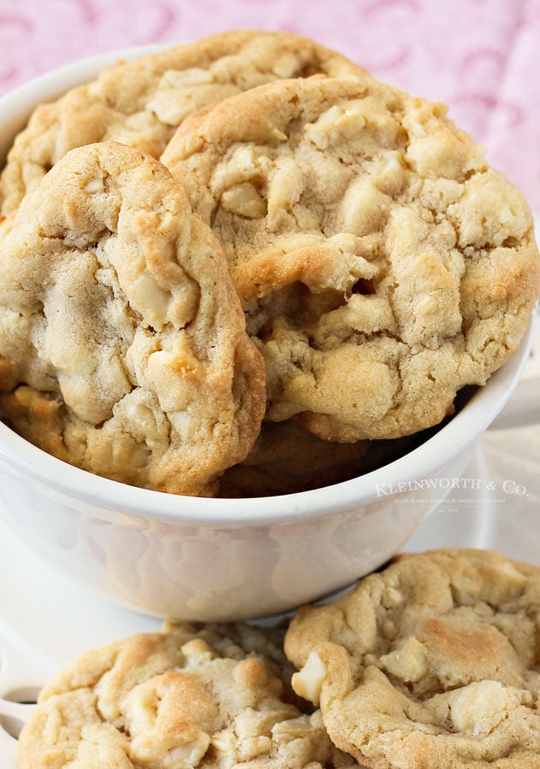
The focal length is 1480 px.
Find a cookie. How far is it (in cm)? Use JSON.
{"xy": [291, 462], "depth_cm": 34.6}
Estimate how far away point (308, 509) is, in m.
0.316
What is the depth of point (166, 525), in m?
0.318
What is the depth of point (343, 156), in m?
0.343
